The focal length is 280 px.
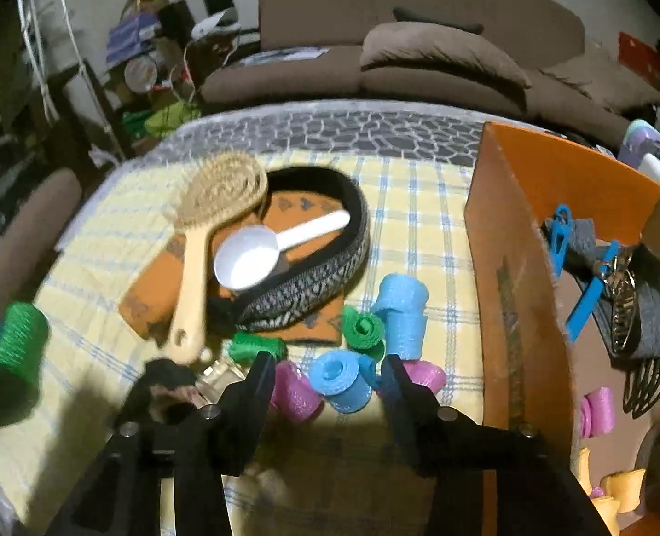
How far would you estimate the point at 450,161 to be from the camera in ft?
0.960

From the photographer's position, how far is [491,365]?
135 mm

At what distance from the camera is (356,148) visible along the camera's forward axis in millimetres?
323

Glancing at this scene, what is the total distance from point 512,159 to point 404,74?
72.7cm

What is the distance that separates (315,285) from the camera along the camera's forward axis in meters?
0.160

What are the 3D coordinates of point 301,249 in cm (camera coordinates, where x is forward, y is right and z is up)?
(16.9, -1.7, 1.1)

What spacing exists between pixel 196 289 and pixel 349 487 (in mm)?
147

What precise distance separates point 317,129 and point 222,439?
0.392 m

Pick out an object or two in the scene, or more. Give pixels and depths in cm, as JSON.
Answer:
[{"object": "black headband", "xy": [316, 274], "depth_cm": 15.8}, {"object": "blue roller", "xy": [342, 380], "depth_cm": 12.5}, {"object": "orange box", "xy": [510, 274], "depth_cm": 12.4}]

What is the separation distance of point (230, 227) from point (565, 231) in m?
0.263

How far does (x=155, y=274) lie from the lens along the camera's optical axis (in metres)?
0.178

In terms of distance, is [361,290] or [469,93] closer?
[361,290]

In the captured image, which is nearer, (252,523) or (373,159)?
(252,523)

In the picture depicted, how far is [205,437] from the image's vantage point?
0.062m

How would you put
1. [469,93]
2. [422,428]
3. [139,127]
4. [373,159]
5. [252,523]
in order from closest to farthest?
[422,428] < [252,523] < [373,159] < [469,93] < [139,127]

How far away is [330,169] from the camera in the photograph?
0.217 metres

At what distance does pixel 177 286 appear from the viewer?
0.561ft

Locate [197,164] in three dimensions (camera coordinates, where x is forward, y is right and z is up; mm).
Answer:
(349, -184, 147)
